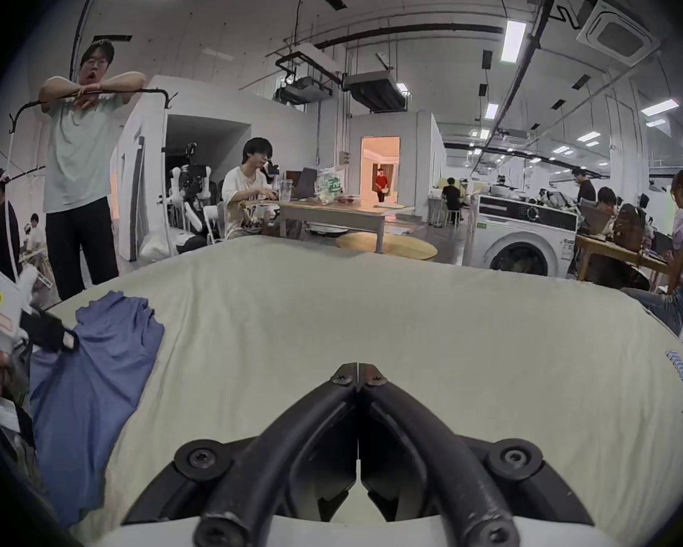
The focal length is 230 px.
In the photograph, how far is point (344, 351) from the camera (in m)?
0.351

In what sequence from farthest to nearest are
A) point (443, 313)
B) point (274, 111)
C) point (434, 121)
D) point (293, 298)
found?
point (434, 121), point (274, 111), point (293, 298), point (443, 313)

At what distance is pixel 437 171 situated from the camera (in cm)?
573.9

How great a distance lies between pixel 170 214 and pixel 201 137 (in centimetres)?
241.1

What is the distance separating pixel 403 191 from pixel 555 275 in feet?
17.659

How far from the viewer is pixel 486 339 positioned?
1.169 ft

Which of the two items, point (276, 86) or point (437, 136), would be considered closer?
point (276, 86)

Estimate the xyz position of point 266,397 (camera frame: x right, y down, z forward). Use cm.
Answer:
(-9.9, 16.0, 25.6)

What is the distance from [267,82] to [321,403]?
21.642 feet

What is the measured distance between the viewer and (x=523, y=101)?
4.137 m

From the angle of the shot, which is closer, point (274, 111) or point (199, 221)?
point (199, 221)

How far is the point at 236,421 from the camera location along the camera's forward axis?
21.4 cm

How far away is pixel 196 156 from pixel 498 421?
6784 millimetres

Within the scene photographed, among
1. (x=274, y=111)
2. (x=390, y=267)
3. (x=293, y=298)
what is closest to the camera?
(x=293, y=298)

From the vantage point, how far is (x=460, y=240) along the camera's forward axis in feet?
13.416

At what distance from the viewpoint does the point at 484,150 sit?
5.399 metres

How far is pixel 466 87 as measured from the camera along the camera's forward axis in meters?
4.484

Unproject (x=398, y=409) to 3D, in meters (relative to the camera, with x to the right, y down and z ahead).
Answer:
(0.020, 0.049, 0.070)

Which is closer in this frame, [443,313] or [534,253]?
[443,313]

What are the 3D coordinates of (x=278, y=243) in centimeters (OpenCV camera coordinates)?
(-29.5, -13.9, 103.4)

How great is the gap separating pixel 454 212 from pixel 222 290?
591.9 cm

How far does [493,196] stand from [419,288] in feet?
2.540

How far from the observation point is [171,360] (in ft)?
0.943
